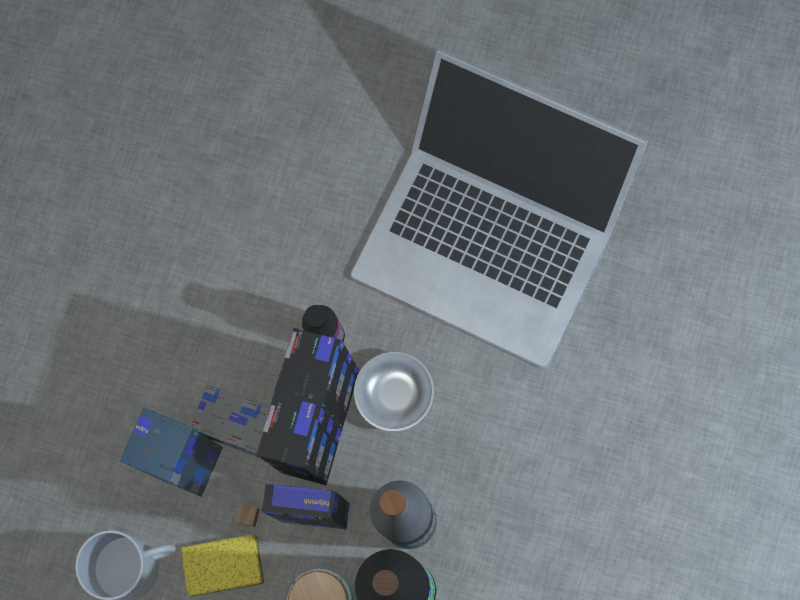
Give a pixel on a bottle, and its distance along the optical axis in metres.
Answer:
[394, 578], 1.905 metres

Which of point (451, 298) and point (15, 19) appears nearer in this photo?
point (451, 298)

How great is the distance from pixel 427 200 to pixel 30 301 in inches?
23.33

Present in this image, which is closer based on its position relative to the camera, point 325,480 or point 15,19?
point 325,480

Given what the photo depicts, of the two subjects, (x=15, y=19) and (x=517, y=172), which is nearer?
(x=517, y=172)

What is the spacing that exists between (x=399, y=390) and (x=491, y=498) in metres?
0.20

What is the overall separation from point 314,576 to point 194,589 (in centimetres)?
21.6

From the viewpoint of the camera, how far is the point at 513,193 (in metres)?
2.30

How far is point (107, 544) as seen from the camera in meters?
2.25

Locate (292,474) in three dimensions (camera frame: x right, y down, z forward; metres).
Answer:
(-0.147, 0.239, 2.211)

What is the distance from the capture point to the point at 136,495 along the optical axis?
7.426 ft

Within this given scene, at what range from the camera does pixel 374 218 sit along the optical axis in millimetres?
2322

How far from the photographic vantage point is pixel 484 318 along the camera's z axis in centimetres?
226.7

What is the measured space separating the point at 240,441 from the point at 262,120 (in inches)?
19.13

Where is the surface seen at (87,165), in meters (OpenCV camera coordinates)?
(-0.459, -0.198, 2.372)

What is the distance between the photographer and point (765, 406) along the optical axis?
7.295 feet

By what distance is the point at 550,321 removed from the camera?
2.26m

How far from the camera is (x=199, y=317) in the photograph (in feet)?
7.58
